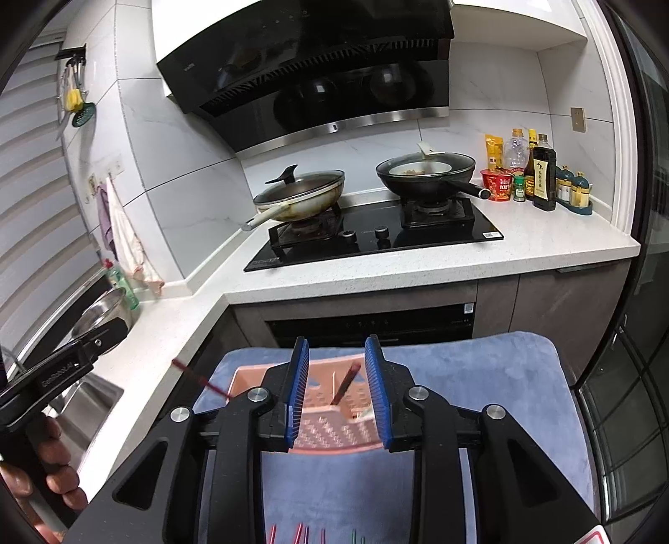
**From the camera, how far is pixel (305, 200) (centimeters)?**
Pixel (305, 200) sits about 72.7 centimeters away.

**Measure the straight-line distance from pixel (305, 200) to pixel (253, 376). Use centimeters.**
55.1 centimeters or so.

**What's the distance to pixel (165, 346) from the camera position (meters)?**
About 0.532 meters from the camera.

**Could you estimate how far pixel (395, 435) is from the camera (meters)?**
It's 0.064 meters away.

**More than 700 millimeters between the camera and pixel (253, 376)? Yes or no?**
no

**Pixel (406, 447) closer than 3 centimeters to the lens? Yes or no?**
no

